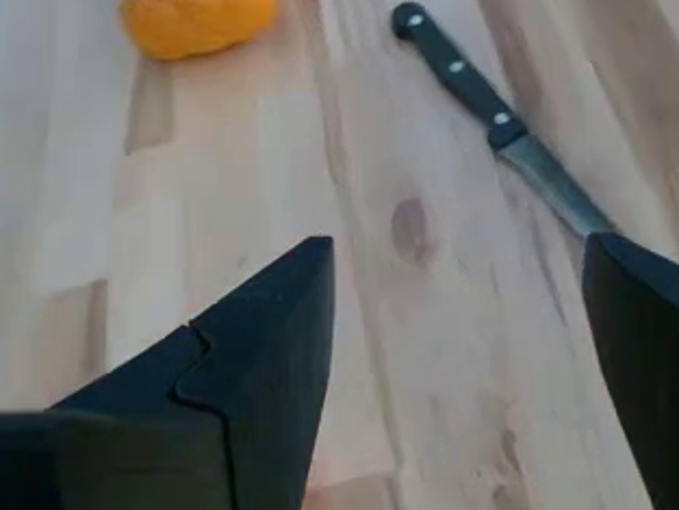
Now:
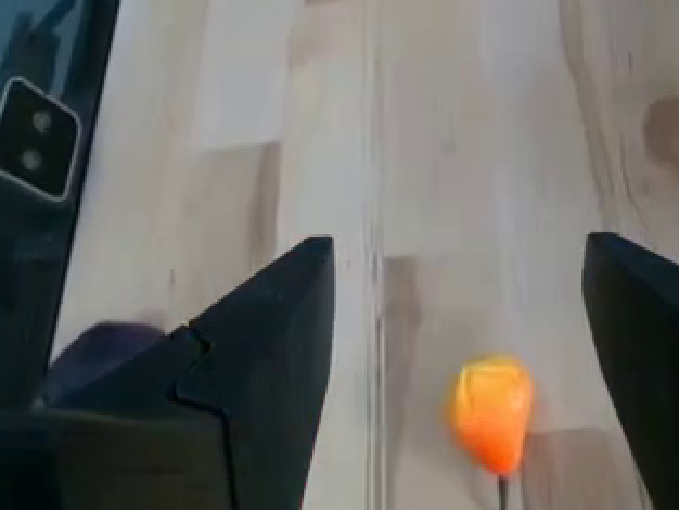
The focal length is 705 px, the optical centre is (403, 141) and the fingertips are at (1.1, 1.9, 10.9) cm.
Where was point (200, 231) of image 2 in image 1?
[41, 366]
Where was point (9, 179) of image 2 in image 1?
out of view
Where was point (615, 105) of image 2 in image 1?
[368, 209]
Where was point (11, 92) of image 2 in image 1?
out of view
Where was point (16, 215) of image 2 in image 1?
out of view
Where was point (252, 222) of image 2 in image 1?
[85, 355]
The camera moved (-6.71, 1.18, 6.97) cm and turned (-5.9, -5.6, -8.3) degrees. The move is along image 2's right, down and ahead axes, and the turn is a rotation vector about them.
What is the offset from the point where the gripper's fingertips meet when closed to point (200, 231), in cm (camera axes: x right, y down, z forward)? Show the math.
In image 1: (41, 366)
Lens distortion: small
With the camera's turn undone = (41, 366) rotated by (5.9, 5.6, 8.3) degrees = (110, 235)
Disparity in x = 110 - 200 = -90 px
Pixels from centre = 110 - 403 = -293 px
Depth = (focal length * move right - pixels from centre * move ahead) / disparity = (705 * (-6.71) - (-293) * 6.97) / (-90) = (-4730.55 - (-2042.21)) / (-90) = -2688.34 / (-90) = 29.9 cm
Right of the camera = (x - centre x) * depth / focal length = (200 - 403) * 29.9 / 705 = -8.6 cm
Down from the camera = (y - centre y) * depth / focal length = (231 - 141) * 29.9 / 705 = 3.8 cm
Offset = (right, down, depth) - fingertips = (-8.6, 3.8, 29.9) - (1.1, 1.9, 10.9) = (-9.7, 1.9, 19.0) cm
Would the fingertips close on that exact spot? no
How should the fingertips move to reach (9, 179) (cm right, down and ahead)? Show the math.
In image 1: out of view, so can't triangulate
Depth by eye: about 27.4 cm
Right of the camera: about -15.5 cm
Down from the camera: about 1.5 cm
Offset = (right, down, depth) - fingertips = (-15.5, 1.5, 27.4) - (1.1, 1.9, 10.9) = (-16.6, -0.4, 16.5) cm
Would the fingertips close on that exact spot? no
